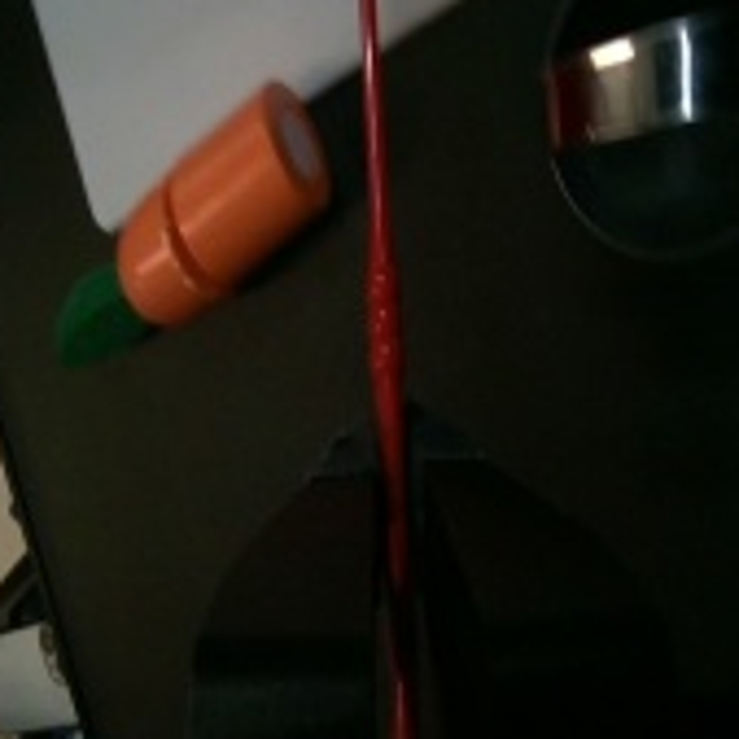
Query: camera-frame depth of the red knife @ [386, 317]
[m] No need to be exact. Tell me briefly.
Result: Maybe 0.12 m.
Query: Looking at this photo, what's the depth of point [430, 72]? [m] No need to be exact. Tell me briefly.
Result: Depth: 0.20 m.
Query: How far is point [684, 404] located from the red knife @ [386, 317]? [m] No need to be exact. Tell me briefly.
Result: About 0.11 m, straight-line.
